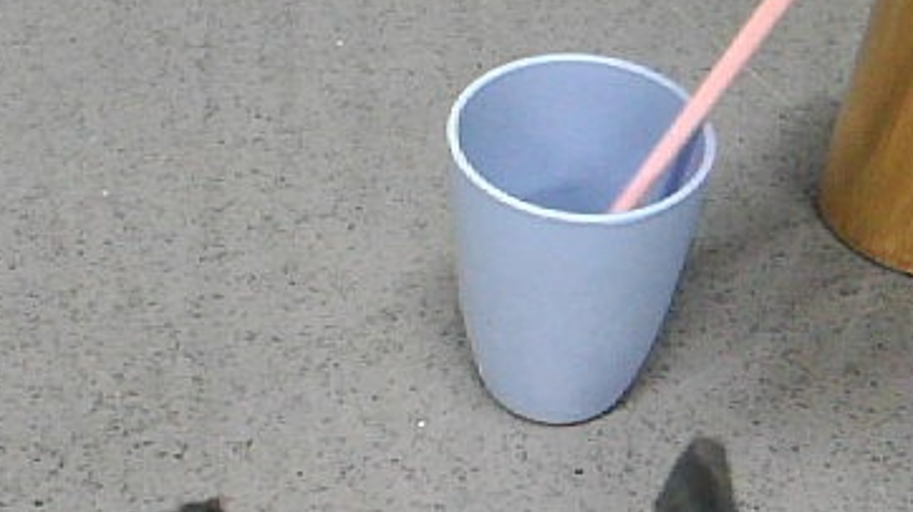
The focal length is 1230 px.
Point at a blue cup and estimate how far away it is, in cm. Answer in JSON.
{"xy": [563, 281], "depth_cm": 35.5}
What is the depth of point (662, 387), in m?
0.434
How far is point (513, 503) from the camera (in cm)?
39.8
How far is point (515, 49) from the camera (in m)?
0.580
